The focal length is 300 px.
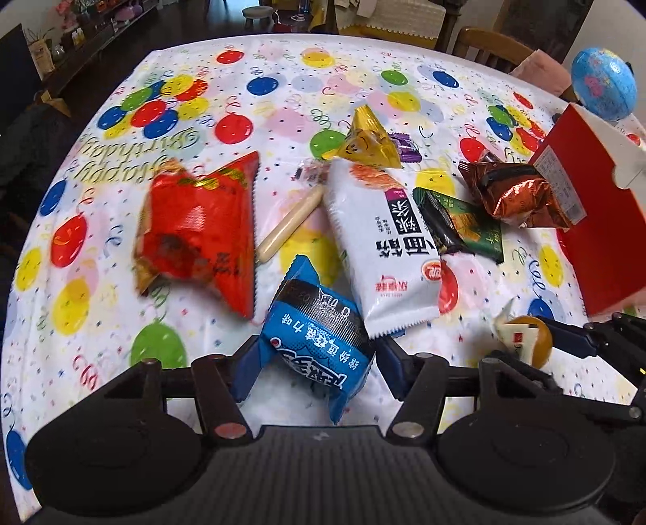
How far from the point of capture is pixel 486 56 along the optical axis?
0.643m

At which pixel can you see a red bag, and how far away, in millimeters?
[194, 230], 154 millimeters

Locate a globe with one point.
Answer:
(604, 85)

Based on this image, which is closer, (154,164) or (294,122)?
(154,164)

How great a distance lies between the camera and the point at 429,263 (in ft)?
0.541

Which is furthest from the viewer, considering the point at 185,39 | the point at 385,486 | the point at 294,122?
the point at 185,39

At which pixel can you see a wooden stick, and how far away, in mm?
(291, 222), 220 mm

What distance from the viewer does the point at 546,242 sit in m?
0.250

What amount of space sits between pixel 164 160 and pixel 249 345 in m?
0.212

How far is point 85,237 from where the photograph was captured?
20.4cm

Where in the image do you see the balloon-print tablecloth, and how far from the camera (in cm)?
(101,323), 17.7 cm

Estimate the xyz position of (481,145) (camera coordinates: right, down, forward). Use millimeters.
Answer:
(193, -147, 303)

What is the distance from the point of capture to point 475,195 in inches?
9.66

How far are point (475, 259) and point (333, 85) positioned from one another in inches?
10.37

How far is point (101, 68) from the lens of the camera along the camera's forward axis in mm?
1629

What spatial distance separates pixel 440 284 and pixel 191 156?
23.7cm

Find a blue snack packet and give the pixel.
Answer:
(319, 343)

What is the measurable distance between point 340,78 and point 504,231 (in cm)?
26.9

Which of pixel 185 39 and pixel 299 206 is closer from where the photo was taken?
pixel 299 206

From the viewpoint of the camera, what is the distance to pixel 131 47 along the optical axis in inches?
71.45

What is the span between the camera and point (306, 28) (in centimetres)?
165.6

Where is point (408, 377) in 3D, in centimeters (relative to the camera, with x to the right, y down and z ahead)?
(3.3, 4.0, 10.3)
